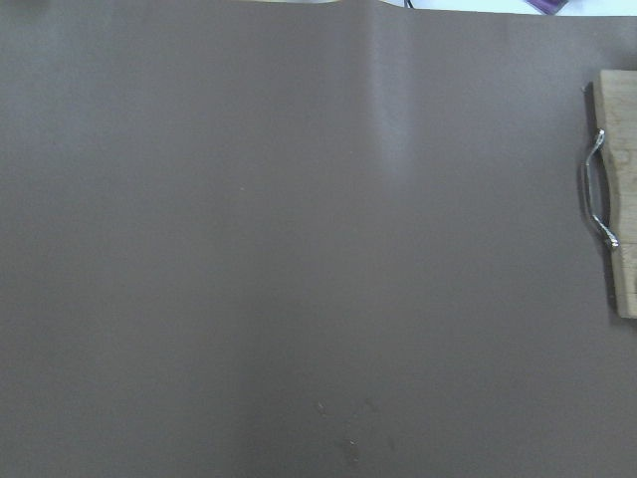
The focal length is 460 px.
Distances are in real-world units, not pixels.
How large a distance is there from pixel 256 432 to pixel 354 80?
0.357m

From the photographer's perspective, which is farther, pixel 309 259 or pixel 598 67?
pixel 598 67

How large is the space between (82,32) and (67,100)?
0.084 m

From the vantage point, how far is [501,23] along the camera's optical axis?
0.491m

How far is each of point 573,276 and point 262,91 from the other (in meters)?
0.355

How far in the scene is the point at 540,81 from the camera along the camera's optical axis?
1.551ft

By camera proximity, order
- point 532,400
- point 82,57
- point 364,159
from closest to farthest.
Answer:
point 532,400 → point 364,159 → point 82,57

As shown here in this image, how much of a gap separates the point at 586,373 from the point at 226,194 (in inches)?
14.55

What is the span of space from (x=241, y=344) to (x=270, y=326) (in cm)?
3.1

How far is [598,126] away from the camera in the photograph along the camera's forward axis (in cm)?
45.1

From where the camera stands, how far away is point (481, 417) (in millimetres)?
401

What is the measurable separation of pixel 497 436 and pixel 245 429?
218 millimetres

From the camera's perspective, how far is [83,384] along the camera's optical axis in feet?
1.394

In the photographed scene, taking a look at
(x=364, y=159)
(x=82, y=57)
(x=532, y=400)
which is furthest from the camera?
(x=82, y=57)

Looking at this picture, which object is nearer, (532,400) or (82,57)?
(532,400)

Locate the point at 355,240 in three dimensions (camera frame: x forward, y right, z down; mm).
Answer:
(443, 35, -1)

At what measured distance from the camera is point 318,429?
40.5 centimetres

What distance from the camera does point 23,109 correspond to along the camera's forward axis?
0.496m

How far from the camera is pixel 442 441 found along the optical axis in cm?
39.8

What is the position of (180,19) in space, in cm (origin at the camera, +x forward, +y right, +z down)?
(51.1, -15.3, -24.6)

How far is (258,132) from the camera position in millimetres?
475

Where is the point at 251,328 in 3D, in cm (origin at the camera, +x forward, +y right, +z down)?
(42.9, -6.3, 8.0)

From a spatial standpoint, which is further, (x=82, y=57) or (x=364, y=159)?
(x=82, y=57)
